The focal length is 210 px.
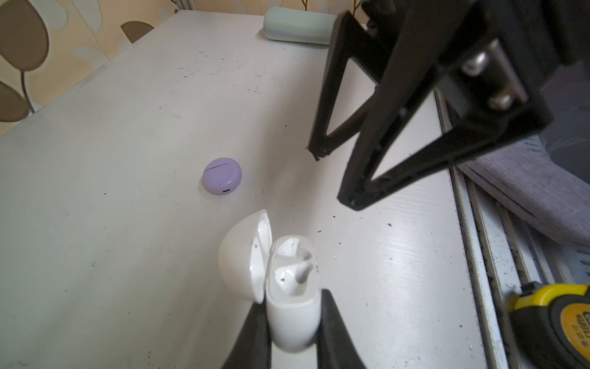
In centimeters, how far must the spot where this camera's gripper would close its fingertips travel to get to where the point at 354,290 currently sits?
13.6

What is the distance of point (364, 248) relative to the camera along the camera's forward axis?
0.228 metres

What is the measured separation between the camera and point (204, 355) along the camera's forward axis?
0.593 ft

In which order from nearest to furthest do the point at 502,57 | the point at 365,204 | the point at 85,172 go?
the point at 502,57 → the point at 365,204 → the point at 85,172

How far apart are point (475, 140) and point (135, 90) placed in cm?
53.2

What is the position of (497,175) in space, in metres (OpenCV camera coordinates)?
(0.232, -0.009, 0.235)

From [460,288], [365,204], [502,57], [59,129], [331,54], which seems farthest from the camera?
[59,129]

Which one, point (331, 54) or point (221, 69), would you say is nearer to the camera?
point (331, 54)

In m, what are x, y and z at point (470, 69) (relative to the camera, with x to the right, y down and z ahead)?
(0.056, -0.034, 0.065)

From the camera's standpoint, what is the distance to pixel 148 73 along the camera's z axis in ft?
1.451

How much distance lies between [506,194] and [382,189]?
238 millimetres

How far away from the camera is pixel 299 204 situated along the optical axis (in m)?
0.260

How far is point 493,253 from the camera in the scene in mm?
219

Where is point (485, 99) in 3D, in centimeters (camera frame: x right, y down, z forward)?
(6.9, -2.9, 7.5)

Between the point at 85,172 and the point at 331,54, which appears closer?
the point at 331,54

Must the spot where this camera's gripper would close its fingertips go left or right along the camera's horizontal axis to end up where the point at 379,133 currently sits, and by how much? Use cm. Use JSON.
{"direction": "right", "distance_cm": 3.3}

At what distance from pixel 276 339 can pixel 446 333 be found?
0.197m

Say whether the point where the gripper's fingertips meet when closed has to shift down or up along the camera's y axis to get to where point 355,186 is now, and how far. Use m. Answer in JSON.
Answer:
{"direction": "up", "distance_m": 0.050}

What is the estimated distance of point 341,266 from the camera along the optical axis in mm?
218

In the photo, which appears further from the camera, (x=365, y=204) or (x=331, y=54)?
(x=331, y=54)

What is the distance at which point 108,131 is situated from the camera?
0.346m

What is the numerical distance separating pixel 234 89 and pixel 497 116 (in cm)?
40.5

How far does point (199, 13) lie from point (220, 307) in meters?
0.769

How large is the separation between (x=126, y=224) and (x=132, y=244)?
30 mm

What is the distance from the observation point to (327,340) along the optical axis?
2.63 inches

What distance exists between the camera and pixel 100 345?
0.613 ft

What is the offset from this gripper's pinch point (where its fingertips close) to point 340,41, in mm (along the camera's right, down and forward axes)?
(27, -129, 27)
